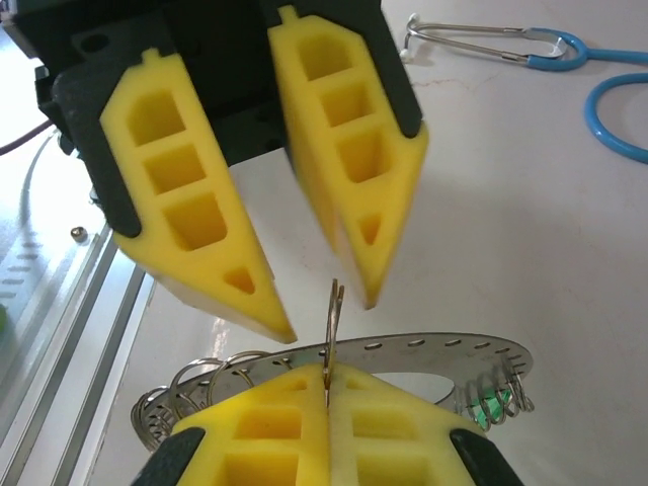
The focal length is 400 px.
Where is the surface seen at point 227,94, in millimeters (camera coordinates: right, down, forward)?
(-29, -46, 123)

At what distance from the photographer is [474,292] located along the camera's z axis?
26.0 centimetres

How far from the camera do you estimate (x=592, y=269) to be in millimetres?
261

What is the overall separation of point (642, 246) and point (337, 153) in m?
0.282

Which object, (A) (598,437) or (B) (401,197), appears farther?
(A) (598,437)

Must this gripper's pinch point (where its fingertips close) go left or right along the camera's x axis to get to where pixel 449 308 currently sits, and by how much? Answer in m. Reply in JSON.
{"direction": "right", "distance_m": 0.080}

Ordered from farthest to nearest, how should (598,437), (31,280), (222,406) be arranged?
(31,280), (598,437), (222,406)

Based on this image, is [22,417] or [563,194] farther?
[563,194]

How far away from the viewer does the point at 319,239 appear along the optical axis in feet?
0.960

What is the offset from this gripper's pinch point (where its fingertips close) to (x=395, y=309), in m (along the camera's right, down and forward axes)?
(0.046, 0.009, 0.163)

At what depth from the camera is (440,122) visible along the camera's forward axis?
354 millimetres

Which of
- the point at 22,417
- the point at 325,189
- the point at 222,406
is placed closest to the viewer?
the point at 222,406

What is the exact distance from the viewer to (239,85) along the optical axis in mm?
122

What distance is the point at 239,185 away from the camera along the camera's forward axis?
1.080 ft

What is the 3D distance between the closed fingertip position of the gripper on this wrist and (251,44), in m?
0.094

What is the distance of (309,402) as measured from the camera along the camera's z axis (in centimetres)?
7.2

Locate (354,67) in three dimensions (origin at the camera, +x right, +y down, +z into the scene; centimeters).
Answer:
(0.7, -4.0, 9.0)

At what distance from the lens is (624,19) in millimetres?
421

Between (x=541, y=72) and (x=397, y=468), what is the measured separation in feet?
1.412

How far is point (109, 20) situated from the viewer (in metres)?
0.092

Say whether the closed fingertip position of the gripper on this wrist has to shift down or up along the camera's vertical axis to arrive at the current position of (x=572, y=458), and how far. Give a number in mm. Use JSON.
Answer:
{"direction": "down", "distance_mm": 77}

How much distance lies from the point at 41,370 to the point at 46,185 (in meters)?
0.175

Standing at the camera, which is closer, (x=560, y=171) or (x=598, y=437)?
(x=598, y=437)

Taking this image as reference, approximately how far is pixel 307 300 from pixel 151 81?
196 mm

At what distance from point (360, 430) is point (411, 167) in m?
0.054

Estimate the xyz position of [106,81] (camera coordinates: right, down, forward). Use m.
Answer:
(-0.047, -0.035, 0.086)

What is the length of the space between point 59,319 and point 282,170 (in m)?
0.197
